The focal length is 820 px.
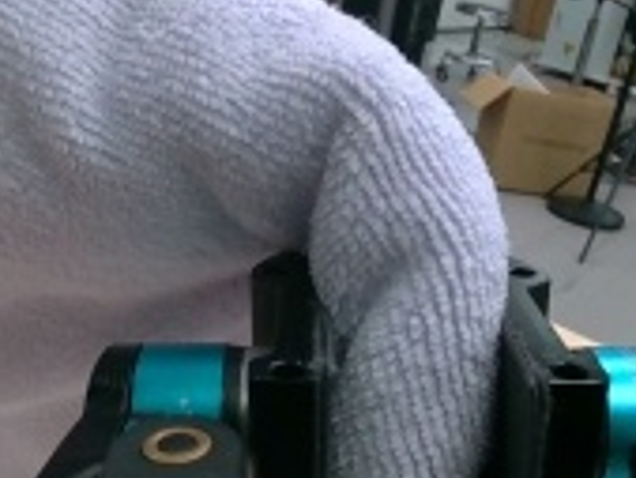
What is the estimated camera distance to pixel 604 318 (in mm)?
2139

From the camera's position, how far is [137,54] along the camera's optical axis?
0.093m

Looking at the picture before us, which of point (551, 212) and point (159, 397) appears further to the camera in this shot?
point (551, 212)

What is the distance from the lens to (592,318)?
6.981 feet

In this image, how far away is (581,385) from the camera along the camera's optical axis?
0.244ft

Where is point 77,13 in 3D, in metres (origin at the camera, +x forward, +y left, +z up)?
(0.094, 0.027, 0.026)

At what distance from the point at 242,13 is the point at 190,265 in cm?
3.0

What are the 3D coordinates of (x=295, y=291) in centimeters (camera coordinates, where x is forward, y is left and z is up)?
(8.9, 0.2, -0.6)

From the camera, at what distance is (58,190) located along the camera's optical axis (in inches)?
3.74

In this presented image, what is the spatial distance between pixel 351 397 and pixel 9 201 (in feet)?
0.152

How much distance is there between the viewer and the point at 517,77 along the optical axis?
3.051 meters

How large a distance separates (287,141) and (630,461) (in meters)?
0.047

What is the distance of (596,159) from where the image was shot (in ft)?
9.484

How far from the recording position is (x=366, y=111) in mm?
89

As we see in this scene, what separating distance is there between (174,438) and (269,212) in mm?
31

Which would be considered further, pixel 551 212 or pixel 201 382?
pixel 551 212

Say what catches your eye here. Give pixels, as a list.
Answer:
- pale lilac terry-cloth towel (80,182)

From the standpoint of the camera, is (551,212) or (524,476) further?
(551,212)
